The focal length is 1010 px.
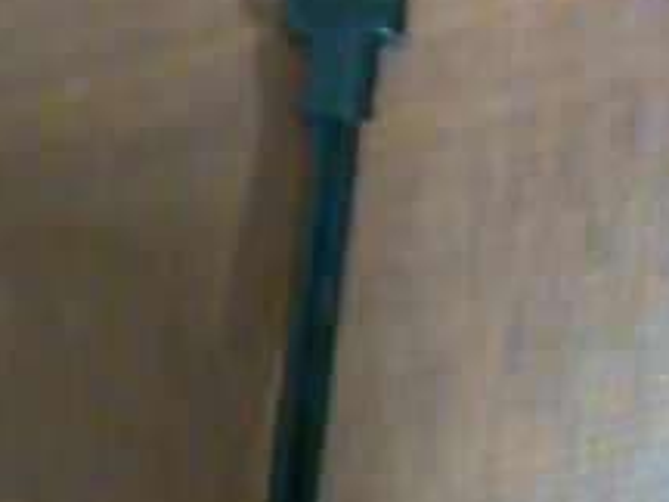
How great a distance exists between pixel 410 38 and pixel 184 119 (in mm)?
22

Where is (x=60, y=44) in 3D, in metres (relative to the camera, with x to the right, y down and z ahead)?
(-0.026, -0.020, 0.097)

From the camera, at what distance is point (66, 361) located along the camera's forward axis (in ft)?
0.32

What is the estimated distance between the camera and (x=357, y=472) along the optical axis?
95mm

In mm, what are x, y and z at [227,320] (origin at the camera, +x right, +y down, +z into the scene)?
(-10, 7, 95)

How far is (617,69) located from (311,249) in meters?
0.03

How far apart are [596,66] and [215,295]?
0.133ft

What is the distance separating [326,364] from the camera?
0.09 metres

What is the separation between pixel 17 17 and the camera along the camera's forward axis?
0.320ft

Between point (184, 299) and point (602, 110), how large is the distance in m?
0.04

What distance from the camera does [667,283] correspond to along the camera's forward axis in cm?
9.3

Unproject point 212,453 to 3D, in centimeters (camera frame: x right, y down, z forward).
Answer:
(-1.2, 2.0, 9.6)

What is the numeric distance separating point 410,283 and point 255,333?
0.01 meters

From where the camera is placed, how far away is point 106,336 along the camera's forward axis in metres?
0.10

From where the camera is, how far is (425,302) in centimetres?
9.5

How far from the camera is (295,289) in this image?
0.302 feet

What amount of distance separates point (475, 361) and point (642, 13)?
0.04m

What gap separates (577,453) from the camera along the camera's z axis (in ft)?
0.31
